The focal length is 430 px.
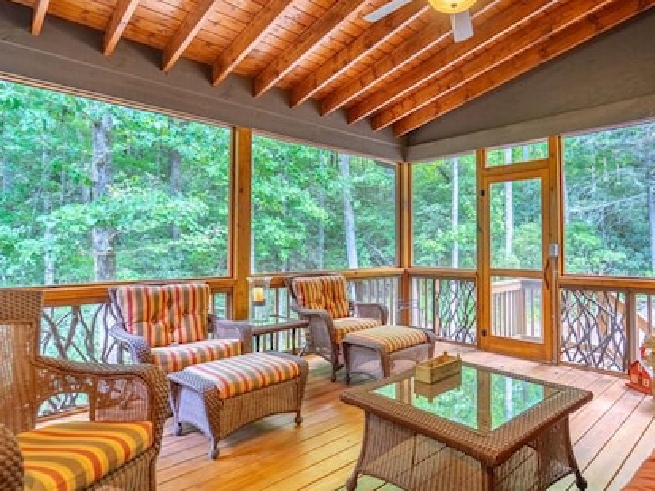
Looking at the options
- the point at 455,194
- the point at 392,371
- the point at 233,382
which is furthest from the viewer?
the point at 455,194

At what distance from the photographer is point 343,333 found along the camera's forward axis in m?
3.94

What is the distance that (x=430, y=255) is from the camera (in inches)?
224

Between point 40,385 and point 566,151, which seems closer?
point 40,385

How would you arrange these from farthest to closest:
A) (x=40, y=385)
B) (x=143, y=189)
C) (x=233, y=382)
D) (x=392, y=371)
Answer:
1. (x=143, y=189)
2. (x=392, y=371)
3. (x=233, y=382)
4. (x=40, y=385)

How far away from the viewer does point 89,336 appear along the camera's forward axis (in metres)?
3.82

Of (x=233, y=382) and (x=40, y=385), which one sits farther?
(x=233, y=382)

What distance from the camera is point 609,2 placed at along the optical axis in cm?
336

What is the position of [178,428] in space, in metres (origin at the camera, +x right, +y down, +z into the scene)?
(-0.95, 1.21, 3.09)

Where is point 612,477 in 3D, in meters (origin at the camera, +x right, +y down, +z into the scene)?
(1.53, 1.25, 2.12)

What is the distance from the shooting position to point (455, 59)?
13.4 ft

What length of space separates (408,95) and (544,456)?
428 centimetres

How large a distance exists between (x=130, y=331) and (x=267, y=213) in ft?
6.51

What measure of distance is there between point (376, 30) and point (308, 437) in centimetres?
332

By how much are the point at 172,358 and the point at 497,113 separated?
13.7 feet

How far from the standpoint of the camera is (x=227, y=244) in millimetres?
4479

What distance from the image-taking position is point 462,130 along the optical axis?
5191 millimetres

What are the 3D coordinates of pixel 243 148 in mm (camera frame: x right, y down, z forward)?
(-797, -984, 4498)

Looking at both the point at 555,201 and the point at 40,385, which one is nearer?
the point at 40,385

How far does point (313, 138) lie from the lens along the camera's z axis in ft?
16.5

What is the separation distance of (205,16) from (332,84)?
1.81 m

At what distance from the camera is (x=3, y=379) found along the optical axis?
86.5 inches

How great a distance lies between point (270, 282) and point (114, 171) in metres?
1.74
